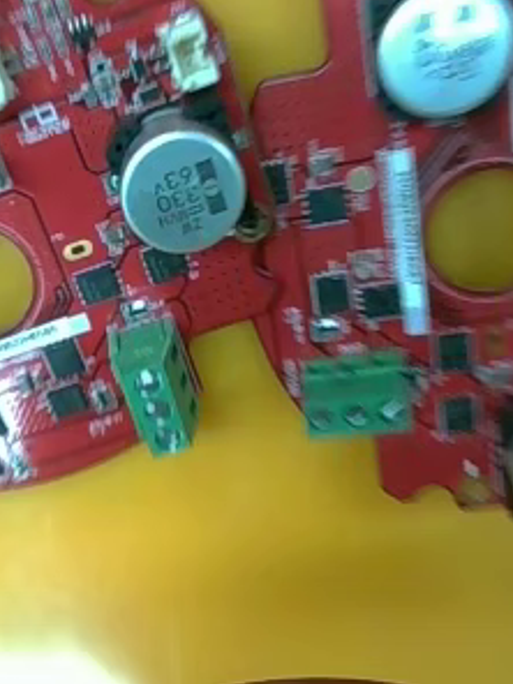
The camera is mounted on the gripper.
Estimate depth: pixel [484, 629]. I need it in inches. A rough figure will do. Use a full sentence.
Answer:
The distance from the camera to pixel [484, 629] is 7 inches.
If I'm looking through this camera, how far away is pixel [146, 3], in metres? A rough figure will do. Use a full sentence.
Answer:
Along the camera's viewing axis, pixel [146, 3] is 0.12 metres out.
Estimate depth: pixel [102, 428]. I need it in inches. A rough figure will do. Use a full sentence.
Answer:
Pixel [102, 428] is at a depth of 6 inches.
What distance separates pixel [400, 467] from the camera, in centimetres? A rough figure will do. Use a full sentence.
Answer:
Pixel [400, 467] sits 15 centimetres from the camera.
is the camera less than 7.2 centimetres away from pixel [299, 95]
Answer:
No.
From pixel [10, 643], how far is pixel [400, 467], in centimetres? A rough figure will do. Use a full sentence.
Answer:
The vector from pixel [10, 643] to pixel [400, 467] has a length of 8 centimetres.
